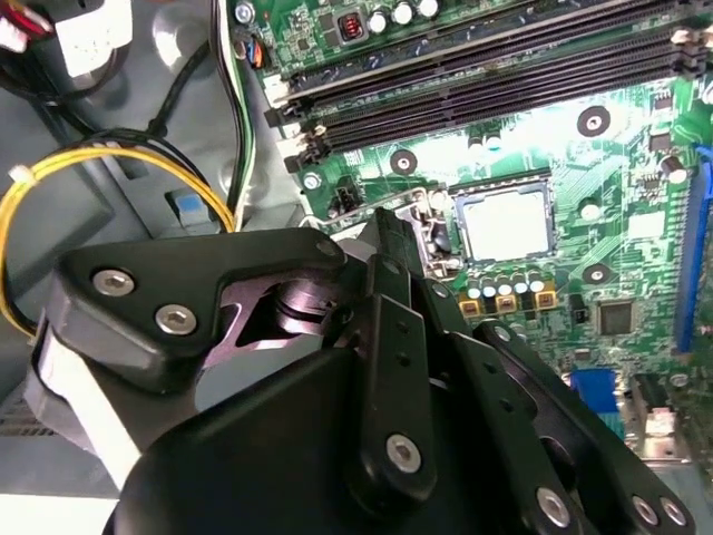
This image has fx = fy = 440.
Question: Depth reading at the spot at (28, 478) (cm)?
Answer: 12

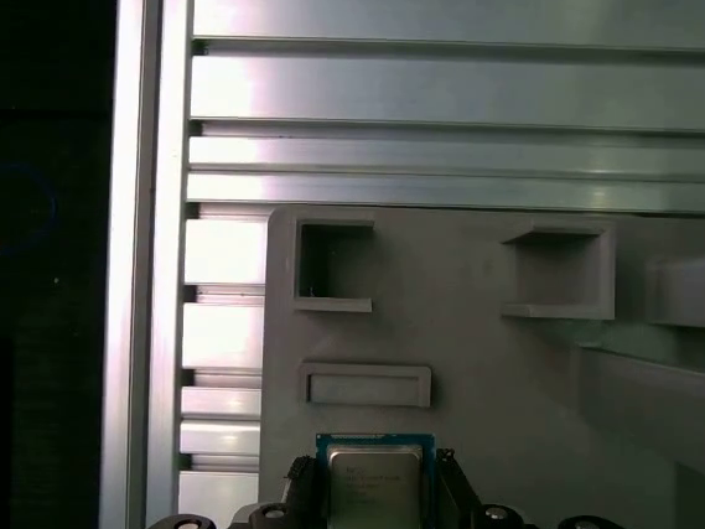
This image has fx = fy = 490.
Question: Depth reading at the cpu seen at (373, 497) (cm)?
Answer: 15

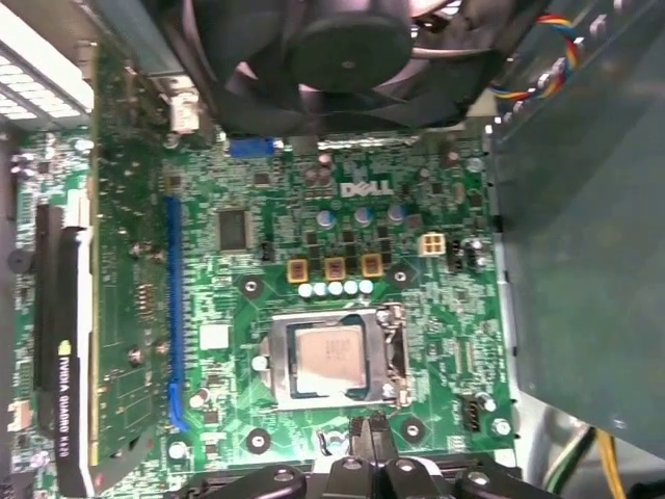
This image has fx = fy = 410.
Question: Depth reading at the cpu seen at (330, 360) (cm)?
Answer: 20

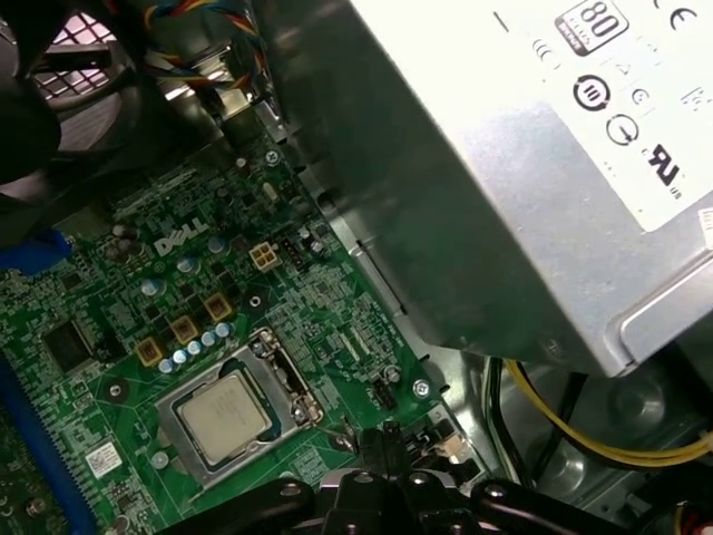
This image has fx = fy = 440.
Question: Depth reading at the spot at (75, 100) (cm)?
Answer: 13

